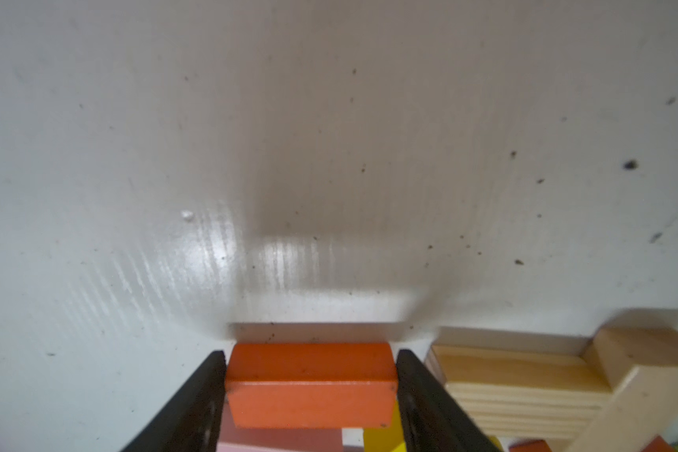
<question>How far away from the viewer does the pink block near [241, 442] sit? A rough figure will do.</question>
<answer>~4 in</answer>
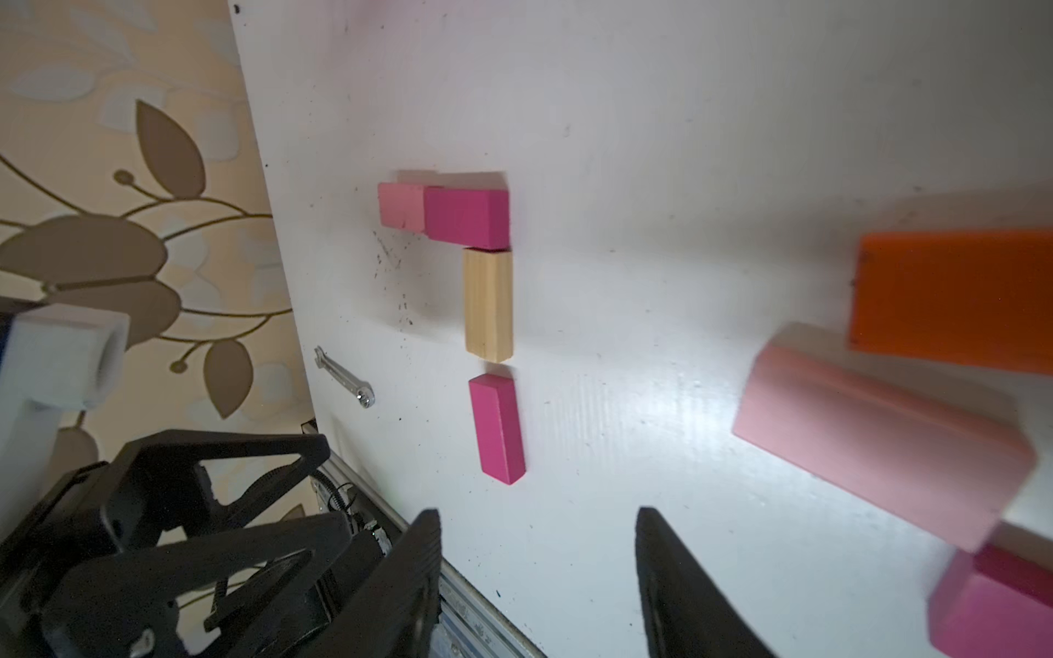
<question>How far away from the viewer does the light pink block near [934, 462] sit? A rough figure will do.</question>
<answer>~4 in</answer>
